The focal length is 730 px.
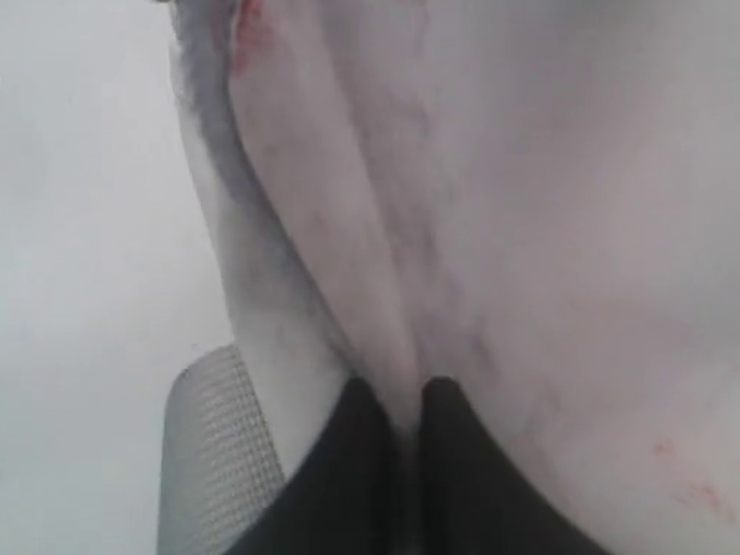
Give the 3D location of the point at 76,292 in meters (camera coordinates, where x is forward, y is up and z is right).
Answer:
(0.275, -0.006, -0.109)

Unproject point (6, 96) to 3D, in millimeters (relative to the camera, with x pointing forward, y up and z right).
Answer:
(299, 73, -147)

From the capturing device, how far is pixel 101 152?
0.936ft

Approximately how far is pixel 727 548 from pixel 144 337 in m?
0.200

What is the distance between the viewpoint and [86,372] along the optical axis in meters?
0.267

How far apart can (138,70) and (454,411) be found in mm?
235

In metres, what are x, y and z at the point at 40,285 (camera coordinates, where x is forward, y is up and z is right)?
(0.278, -0.003, -0.124)

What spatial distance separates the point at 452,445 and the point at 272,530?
1.07 inches

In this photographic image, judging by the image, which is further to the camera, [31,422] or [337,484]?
[31,422]

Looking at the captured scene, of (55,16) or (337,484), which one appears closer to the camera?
(337,484)

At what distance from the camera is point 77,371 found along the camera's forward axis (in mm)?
268

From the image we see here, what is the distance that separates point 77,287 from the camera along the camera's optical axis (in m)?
0.275

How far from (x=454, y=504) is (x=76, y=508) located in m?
0.213

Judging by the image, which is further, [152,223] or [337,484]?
[152,223]

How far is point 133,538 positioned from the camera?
0.250m

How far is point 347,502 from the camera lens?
0.083 meters

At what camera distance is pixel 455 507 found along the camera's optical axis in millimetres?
81

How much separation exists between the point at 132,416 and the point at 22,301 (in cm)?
6.4

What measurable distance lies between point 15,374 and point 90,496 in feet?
0.179

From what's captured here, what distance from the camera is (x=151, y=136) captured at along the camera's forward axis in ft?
0.928

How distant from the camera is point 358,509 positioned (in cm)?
8.2
